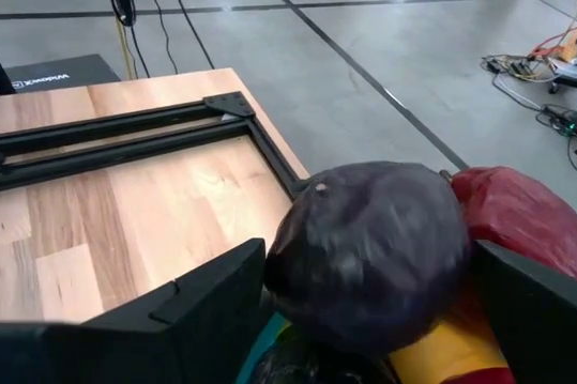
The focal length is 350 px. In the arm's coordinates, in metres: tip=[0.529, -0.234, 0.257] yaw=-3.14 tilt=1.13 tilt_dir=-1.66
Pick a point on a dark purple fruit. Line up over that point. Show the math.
Dark purple fruit: at (368, 251)
Where the gripper would land: (372, 255)
Gap right in the picture ≈ -0.006 m
Gap up in the picture ≈ -0.012 m
Picture right, in the arm's axes = (cos(yaw), sin(yaw)) = (cos(-3.14), sin(-3.14)) = (-1.000, -0.002)
Picture up, in the arm's axes = (-sin(yaw), cos(yaw)) = (0.002, -1.000)
Move = gap right · picture right + gap up · picture up = -0.006 · (-1.000, -0.002) + (-0.012) · (0.002, -1.000) = (0.006, 0.012) m
Target = tip + move = (0.529, -0.234) + (0.006, 0.012) = (0.535, -0.222) m
Distance to move = √(0.006² + 0.012²) = 0.013 m
Lined up already (within 0.02 m)? 0.013 < 0.02, so yes
